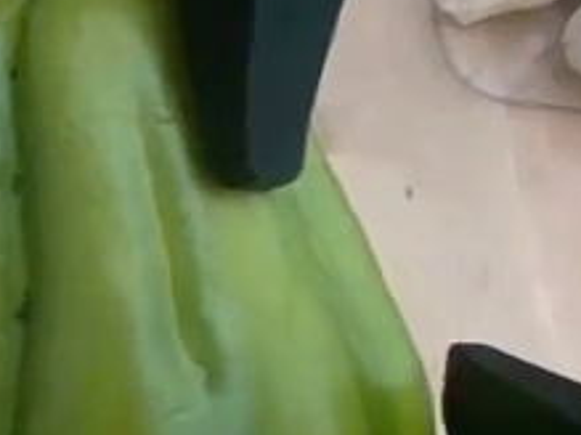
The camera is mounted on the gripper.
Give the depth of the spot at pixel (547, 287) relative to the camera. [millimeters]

It's 393 millimetres away.

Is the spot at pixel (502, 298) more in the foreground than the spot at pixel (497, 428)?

nope

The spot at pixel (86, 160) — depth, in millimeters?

Looks like 84 millimetres.

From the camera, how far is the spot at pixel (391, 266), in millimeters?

It's about 371 millimetres away.

